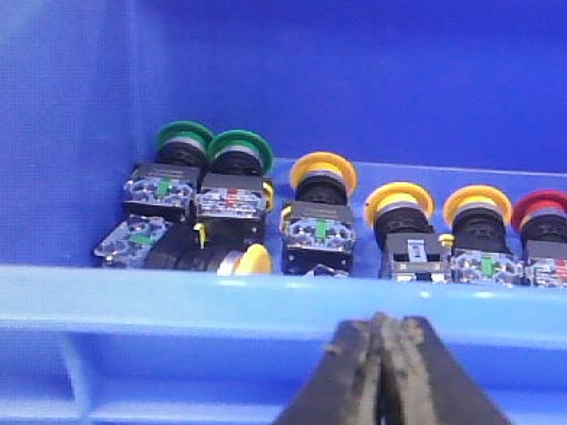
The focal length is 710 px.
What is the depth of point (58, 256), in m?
0.297
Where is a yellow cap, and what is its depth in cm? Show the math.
Location: (392, 192)
Endpoints: (365, 206), (432, 196)
Apparent size = sqrt((432 - 365)^2 + (206 - 196)^2) = 68 px
True size ≈ 3.7 cm
Distance = focal length * true size / apparent size = 710 * 3.7 / 68 = 38.6 cm
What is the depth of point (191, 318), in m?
0.123
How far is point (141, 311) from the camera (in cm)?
12.3
